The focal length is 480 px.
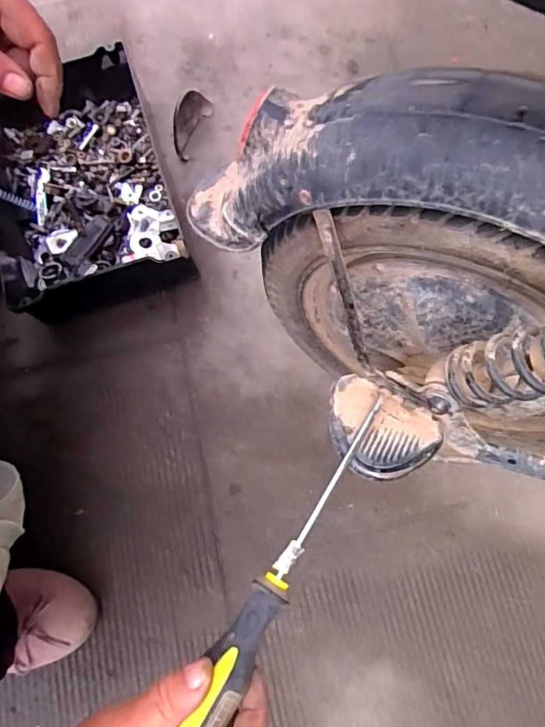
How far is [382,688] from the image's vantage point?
518 millimetres

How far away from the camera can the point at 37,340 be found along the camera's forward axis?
0.649 m

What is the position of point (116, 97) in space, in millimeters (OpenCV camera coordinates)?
(-217, -375, 687)

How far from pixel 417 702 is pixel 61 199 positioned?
2.400 ft

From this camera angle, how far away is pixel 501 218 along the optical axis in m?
0.235

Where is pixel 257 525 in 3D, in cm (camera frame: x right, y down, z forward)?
(-1.6, 18.6, 56.4)

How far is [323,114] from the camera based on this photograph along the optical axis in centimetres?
27.4

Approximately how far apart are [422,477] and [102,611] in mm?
394

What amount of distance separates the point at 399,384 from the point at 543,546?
0.337 m

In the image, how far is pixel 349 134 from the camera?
25.7cm

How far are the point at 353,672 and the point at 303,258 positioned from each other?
1.461 ft

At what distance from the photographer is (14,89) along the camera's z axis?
0.997 ft

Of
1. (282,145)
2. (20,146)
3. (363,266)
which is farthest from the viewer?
(20,146)

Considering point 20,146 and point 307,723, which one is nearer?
point 307,723

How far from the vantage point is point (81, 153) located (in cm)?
68.9

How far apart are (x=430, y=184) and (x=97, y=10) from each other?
0.781m

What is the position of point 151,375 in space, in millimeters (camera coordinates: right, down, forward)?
(-150, 13, 620)

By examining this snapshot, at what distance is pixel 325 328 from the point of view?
0.491 meters

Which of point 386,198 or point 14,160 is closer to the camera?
point 386,198

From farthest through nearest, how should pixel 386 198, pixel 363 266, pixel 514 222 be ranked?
pixel 363 266, pixel 386 198, pixel 514 222

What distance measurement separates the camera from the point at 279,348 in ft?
2.022

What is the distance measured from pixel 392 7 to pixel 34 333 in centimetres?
72.3

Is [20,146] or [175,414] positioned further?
[20,146]
